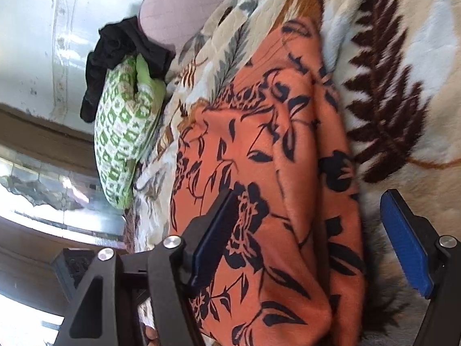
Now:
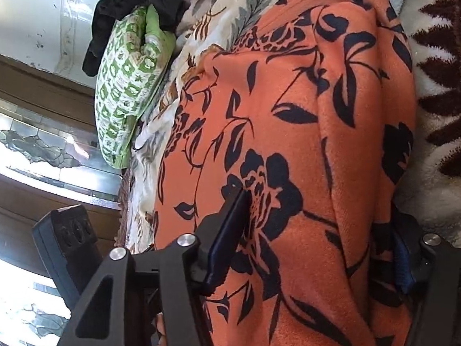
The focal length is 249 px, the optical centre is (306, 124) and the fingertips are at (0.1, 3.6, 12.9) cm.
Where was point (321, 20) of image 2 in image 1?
[273, 87]
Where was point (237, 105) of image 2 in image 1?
[224, 150]
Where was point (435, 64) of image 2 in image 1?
[357, 105]
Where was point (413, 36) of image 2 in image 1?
[344, 84]
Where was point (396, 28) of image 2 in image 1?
[327, 83]
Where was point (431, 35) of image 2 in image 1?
[355, 82]
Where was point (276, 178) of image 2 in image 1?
[254, 197]
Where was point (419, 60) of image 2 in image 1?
[347, 103]
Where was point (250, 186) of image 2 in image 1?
[239, 204]
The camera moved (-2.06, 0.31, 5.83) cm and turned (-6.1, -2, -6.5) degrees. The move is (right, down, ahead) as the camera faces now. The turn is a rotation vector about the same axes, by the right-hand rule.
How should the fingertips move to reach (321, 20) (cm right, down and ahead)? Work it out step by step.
Match in image 1: (273, 87)
Lens distortion: too large to triangulate
Depth by eye ≈ 12.1 cm
Right of the camera ≈ 0.8 cm
Down from the camera ≈ -5.4 cm
Offset = (right, down, depth) - fingertips = (0.8, -5.4, 12.1) - (0.1, 3.6, 12.9) = (0.7, -9.0, -0.8) cm
If I closed now, would that point be between the fingertips? no
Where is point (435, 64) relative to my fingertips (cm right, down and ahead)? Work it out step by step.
Match in image 1: (357, 105)
Lens distortion: too large to triangulate
Depth by eye ≈ 11.2 cm
Right of the camera ≈ 6.6 cm
Down from the camera ≈ -3.1 cm
Offset = (right, down, depth) - fingertips = (6.6, -3.1, 11.2) - (0.1, 3.6, 12.9) = (6.5, -6.7, -1.7) cm
If I closed now, would that point be between the fingertips? no
